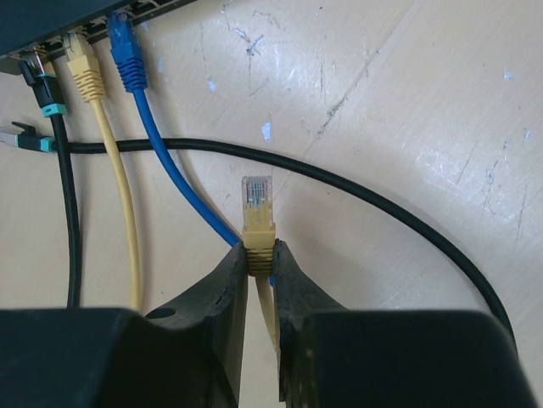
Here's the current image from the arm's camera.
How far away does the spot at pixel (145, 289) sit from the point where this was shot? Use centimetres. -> about 21.3 cm
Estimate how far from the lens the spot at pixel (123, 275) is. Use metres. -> about 0.214 m
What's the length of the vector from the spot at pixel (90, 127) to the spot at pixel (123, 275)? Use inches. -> about 3.7 in
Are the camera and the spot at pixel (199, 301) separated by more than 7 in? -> no
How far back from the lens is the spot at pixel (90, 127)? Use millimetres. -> about 199 mm
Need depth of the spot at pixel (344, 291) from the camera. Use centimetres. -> about 18.4 cm
